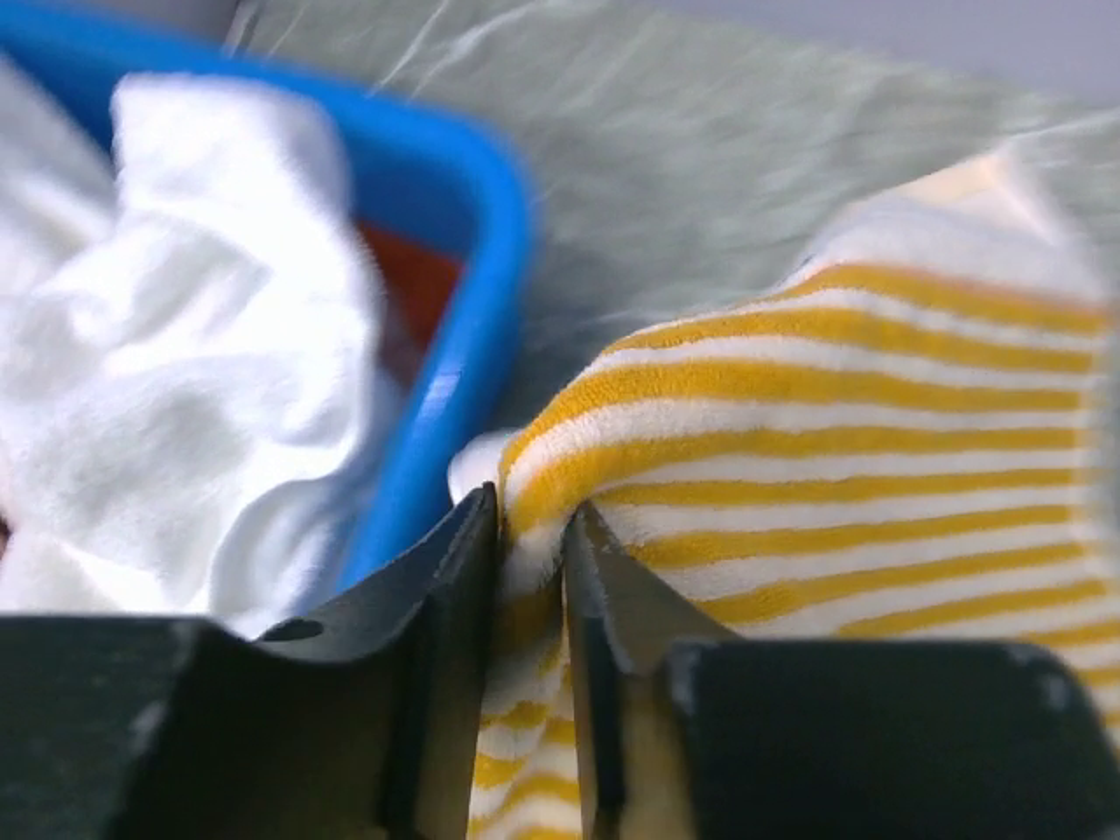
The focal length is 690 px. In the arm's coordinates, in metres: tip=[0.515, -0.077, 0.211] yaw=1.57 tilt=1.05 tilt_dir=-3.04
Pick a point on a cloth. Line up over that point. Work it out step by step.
Cloth: pixel (840, 436)
Spot straight below the gripper: (530, 505)
Error right in the picture ≈ 0.078 m
Error up in the picture ≈ 0.023 m
Picture right, in the arm's axes = (cos(yaw), sin(yaw)) = (cos(1.57), sin(1.57)) = (0.001, 1.000)
Picture up, in the arm's axes = (-sin(yaw), cos(yaw)) = (-1.000, 0.001)
Move = error right * picture right + error up * picture up = 0.078 * (0.001, 1.000) + 0.023 * (-1.000, 0.001) = (-0.023, 0.078) m
New position = tip + move = (0.515, -0.077) + (-0.023, 0.078) = (0.492, 0.001) m
Length of the move = sqrt((-0.023)^2 + 0.078^2) = 0.081 m
Lined up to begin with (within 0.02 m)? 0.081 >= 0.02, so no
